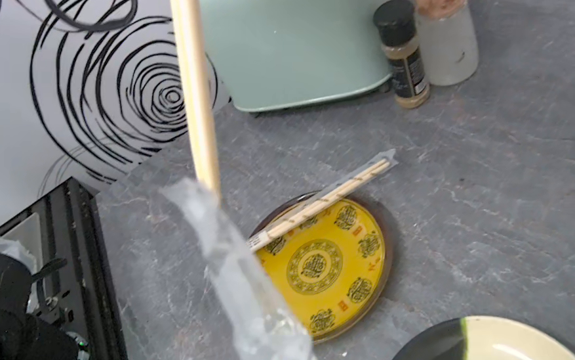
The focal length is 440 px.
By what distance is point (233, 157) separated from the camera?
56.4 centimetres

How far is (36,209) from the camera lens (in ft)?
2.178

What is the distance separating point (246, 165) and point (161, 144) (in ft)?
0.760

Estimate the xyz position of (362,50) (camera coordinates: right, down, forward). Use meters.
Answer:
(0.082, -0.128, 0.473)

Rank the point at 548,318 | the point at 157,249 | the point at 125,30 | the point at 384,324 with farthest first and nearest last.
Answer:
1. the point at 125,30
2. the point at 157,249
3. the point at 384,324
4. the point at 548,318

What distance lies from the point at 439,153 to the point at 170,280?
0.304 metres

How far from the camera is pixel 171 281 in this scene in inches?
18.64

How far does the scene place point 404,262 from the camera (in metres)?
0.371

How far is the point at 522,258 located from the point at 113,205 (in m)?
0.498

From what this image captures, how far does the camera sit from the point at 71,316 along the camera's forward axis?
490mm

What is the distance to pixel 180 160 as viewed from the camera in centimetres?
60.8

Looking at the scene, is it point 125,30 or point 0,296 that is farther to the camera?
point 125,30

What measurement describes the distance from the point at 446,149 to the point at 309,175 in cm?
15.0

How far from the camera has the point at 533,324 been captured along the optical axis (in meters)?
0.297

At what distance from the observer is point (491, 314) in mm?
313

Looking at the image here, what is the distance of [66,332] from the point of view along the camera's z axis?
0.443 metres

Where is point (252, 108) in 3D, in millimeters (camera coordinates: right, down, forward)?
(-42, -83, 571)

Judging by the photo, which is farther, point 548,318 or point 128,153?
point 128,153

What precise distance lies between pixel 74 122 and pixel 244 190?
0.964ft

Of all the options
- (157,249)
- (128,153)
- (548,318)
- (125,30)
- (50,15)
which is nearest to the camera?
(548,318)

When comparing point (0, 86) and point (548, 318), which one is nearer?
point (548, 318)

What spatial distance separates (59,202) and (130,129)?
0.136m

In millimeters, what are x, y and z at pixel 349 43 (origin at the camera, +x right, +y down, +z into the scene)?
(68, -134, 470)
